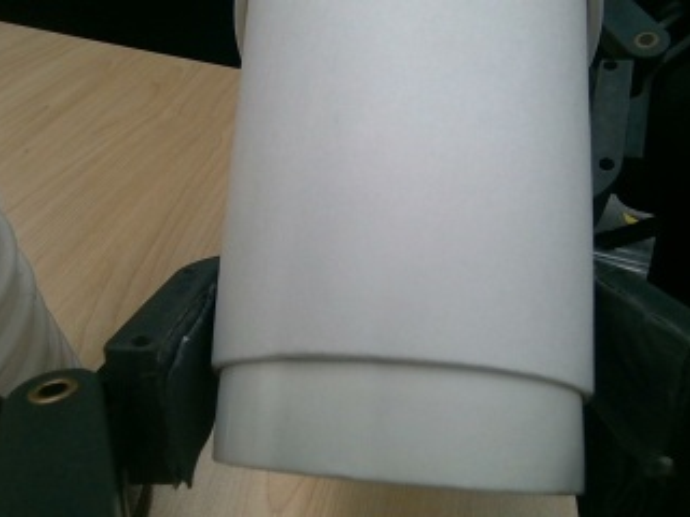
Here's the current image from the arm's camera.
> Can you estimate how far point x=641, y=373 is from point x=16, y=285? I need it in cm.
Roughly 13.3 cm in a straight line.
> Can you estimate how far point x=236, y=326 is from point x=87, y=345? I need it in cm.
Roughly 21.2 cm in a straight line.
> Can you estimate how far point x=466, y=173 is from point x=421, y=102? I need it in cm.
Roughly 1.1 cm in a straight line.
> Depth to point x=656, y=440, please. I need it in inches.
It's 2.6 in away.
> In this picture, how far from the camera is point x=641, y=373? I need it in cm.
Around 6.9 cm.
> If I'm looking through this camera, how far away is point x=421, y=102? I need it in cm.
Somewhere near 6.2 cm.
